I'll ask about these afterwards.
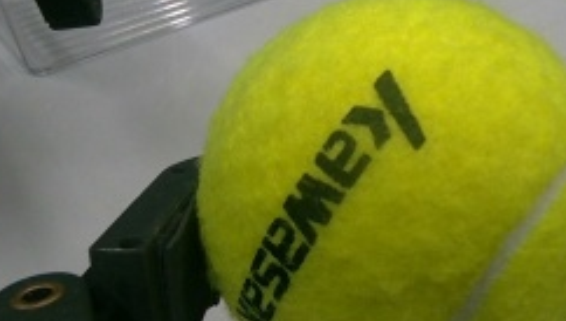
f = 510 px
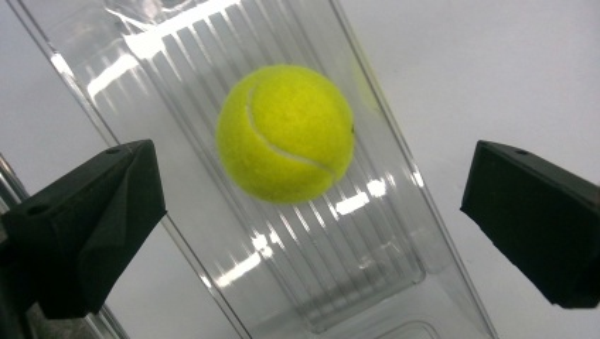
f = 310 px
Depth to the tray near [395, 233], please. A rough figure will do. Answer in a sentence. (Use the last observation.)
Seen from the camera, the tray near [395, 233] lies at a depth of 21 cm.
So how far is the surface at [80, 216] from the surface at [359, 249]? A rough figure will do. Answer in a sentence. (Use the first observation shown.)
The vector from the surface at [80, 216] to the surface at [359, 249] has a length of 18 cm.
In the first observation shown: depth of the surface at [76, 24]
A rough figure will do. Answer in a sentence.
The distance from the camera to the surface at [76, 24] is 21 cm.
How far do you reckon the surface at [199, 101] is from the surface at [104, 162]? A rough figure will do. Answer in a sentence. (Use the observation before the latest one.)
The distance separating the surface at [199, 101] and the surface at [104, 162] is roughly 6 cm.
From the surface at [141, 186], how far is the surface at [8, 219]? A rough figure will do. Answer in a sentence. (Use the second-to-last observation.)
Between the surface at [141, 186] and the surface at [8, 219], the distance is 5 cm.
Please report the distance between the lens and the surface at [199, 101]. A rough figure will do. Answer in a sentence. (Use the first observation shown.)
The surface at [199, 101] lies at roughly 27 cm from the camera.
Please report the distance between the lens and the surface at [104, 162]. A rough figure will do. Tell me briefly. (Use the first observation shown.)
The surface at [104, 162] is at a depth of 23 cm.
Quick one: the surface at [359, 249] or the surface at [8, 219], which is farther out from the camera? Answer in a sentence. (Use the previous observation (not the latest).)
Comparing how far the surface at [8, 219] and the surface at [359, 249] are from the camera, the farther is the surface at [8, 219].
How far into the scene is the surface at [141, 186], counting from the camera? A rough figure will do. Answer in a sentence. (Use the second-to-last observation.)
The estimated depth of the surface at [141, 186] from the camera is 22 cm.
